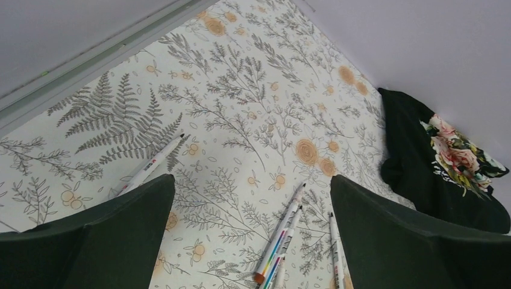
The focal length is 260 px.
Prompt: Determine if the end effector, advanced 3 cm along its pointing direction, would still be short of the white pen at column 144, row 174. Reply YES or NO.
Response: YES

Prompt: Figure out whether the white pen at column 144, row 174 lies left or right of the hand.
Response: Left

